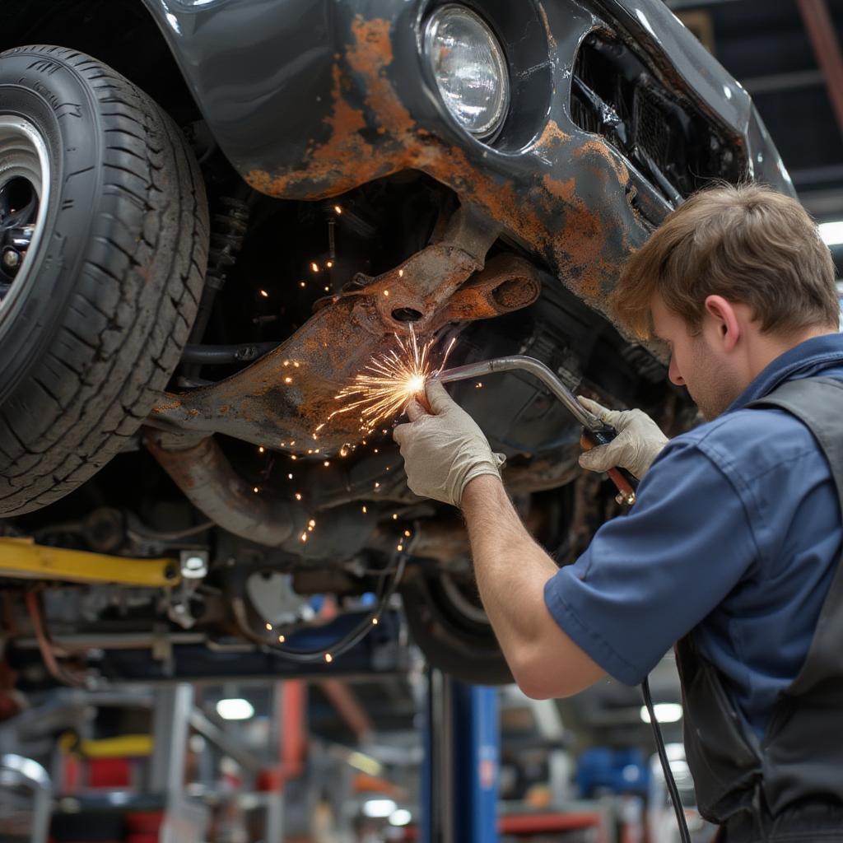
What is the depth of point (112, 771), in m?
7.520
